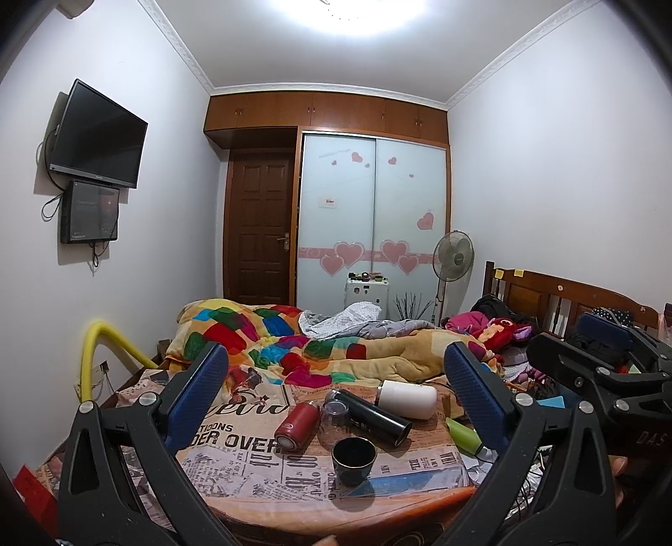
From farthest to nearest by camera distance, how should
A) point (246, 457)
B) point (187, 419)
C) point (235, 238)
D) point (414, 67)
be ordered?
point (235, 238) > point (414, 67) > point (246, 457) > point (187, 419)

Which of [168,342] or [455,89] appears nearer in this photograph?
[168,342]

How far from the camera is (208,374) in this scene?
94mm

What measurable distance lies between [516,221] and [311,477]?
178.8 cm

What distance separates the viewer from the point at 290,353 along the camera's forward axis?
3.161ft

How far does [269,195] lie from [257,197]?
0.155 m

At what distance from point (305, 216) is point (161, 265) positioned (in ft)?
4.431

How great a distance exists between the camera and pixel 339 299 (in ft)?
8.031

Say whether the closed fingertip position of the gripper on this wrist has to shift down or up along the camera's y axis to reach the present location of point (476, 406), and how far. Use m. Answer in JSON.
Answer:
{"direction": "down", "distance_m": 0.019}

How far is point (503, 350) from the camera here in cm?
106.7

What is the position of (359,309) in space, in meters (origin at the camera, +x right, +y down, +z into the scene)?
(0.118, 0.208, 1.365)

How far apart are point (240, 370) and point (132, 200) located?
134.7 cm

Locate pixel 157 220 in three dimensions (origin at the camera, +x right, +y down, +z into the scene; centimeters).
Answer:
(-134.9, -37.4, 157.2)

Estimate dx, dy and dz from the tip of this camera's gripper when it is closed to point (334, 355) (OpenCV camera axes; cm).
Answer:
(-1.0, 30.9, 87.4)

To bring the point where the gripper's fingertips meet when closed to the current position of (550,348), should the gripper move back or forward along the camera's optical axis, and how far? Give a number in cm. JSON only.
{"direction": "back", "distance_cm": 3.5}

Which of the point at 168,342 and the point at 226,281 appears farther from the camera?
the point at 226,281

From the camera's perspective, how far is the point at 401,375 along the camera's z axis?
2.810 ft

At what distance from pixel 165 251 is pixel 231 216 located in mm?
1240

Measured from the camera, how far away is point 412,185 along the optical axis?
7.757 feet

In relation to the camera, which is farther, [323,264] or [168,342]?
[323,264]

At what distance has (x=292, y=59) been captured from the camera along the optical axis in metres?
1.632

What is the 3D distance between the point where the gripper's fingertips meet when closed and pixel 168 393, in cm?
8.6

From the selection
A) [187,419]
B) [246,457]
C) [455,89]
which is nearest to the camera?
[187,419]

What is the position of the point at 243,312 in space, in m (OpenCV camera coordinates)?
(-0.441, 0.199, 1.158)

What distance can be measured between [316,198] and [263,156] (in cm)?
108.5

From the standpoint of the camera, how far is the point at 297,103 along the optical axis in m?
2.150

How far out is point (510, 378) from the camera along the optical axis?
0.942 m
